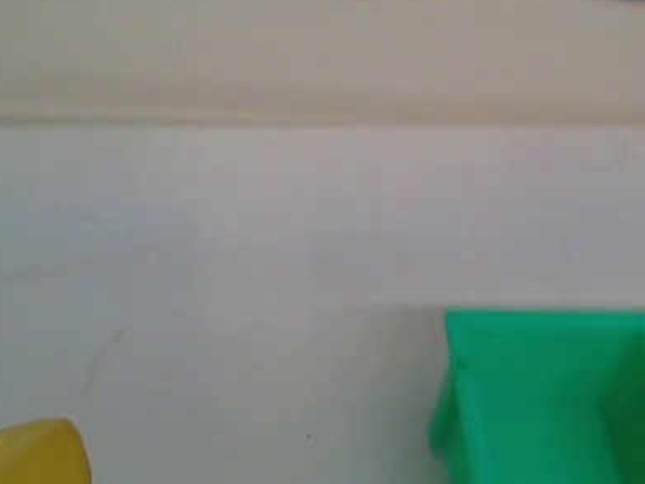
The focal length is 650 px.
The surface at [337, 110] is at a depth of 0.611 meters.
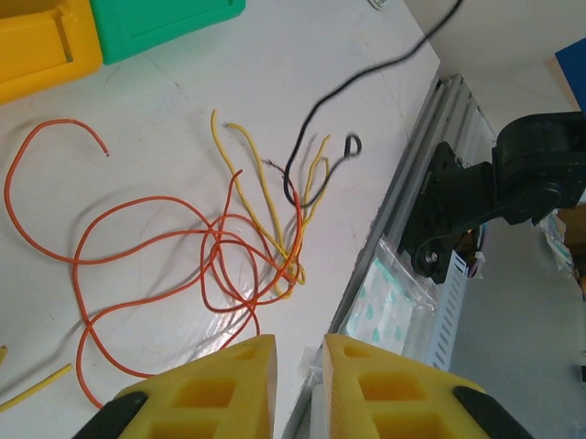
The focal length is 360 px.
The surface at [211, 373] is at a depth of 0.071 meters.
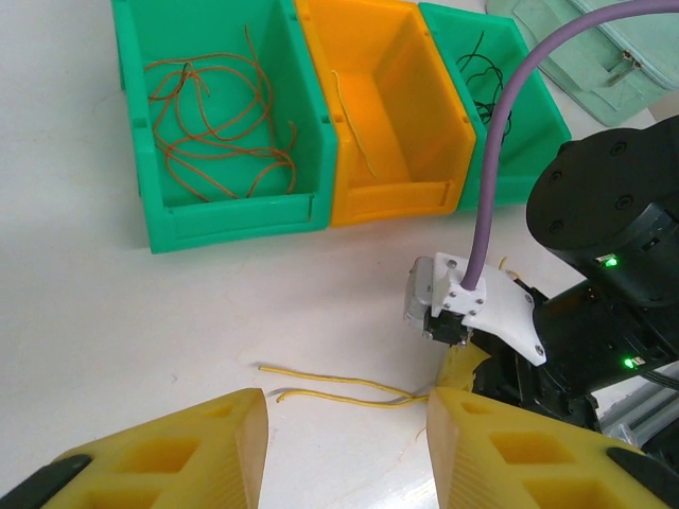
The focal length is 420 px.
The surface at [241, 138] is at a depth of 0.331 meters.
